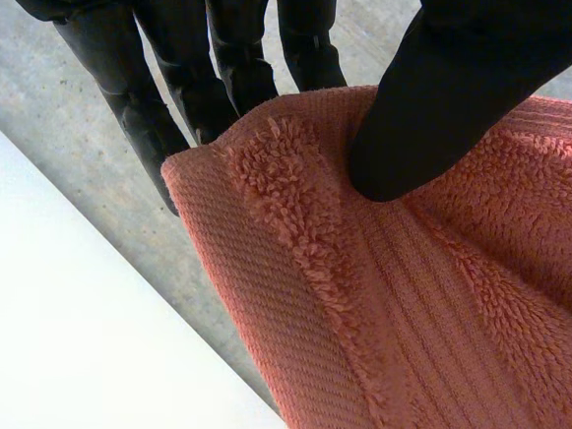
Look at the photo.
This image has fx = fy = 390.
### Find the depth of pixel (225, 388). Use centimeters. Tell me briefly.
66.2 cm or so.

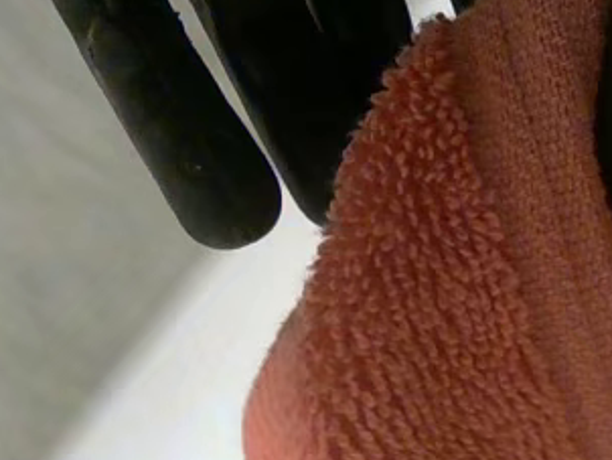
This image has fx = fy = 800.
### Find the depth of pixel (254, 7). Use centimeters. Tell me briefly.
13.5 cm or so.

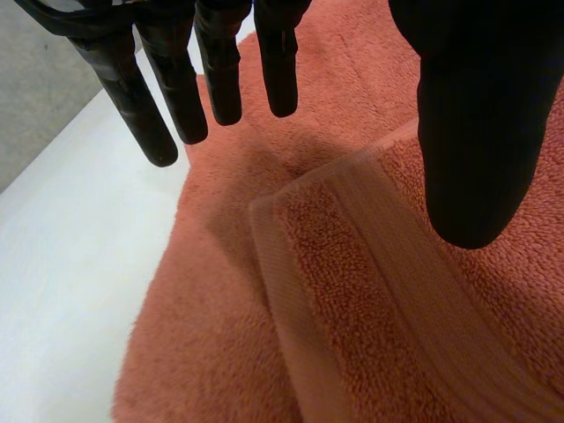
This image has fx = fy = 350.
### Find the depth of pixel (40, 221). Use centimeters. Tell me briefly.
49.6 cm or so.

